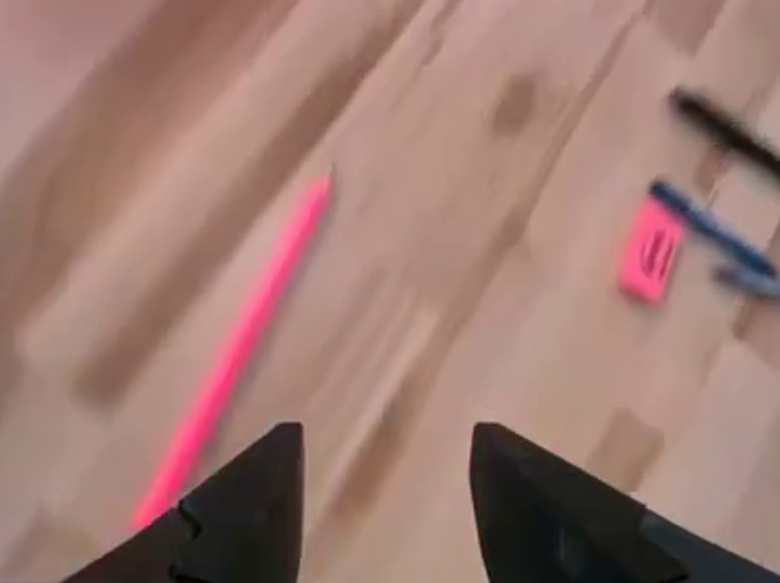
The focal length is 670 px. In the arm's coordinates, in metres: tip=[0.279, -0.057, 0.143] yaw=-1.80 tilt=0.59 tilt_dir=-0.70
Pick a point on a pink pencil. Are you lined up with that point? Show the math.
Pink pencil: pixel (197, 428)
Spot straight below the gripper: (244, 459)
Error right in the picture: about -0.019 m
Error up in the picture: about 0.011 m
Picture right, in the arm's axes = (cos(yaw), sin(yaw)) = (cos(-1.80), sin(-1.80)) = (-0.227, -0.974)
Picture up, in the arm's axes = (-sin(yaw), cos(yaw)) = (0.974, -0.227)
Move = error right * picture right + error up * picture up = -0.019 * (-0.227, -0.974) + 0.011 * (0.974, -0.227) = (0.015, 0.016) m
Goal = tip + move = (0.279, -0.057) + (0.015, 0.016) = (0.294, -0.041) m
Distance to move = sqrt(0.015^2 + 0.016^2) = 0.022 m
Lined up (within 0.02 m)? 0.022 >= 0.02, so no
